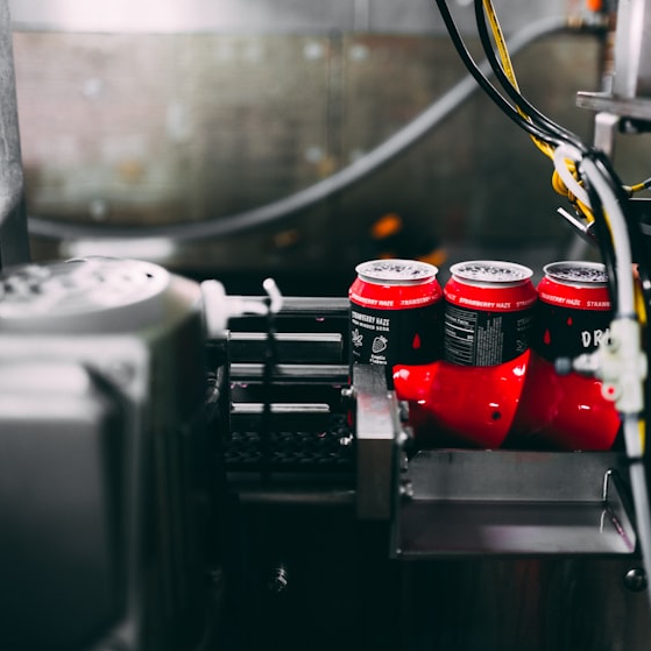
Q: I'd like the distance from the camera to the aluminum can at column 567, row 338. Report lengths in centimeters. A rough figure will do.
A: 67cm
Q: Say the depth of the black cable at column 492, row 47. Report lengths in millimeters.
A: 687mm
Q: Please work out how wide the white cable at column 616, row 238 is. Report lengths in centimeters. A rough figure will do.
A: 1cm
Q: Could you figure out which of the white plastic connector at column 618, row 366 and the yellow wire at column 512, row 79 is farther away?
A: The yellow wire
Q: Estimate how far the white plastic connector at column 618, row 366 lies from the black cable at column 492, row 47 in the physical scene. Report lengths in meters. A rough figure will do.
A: 0.26m
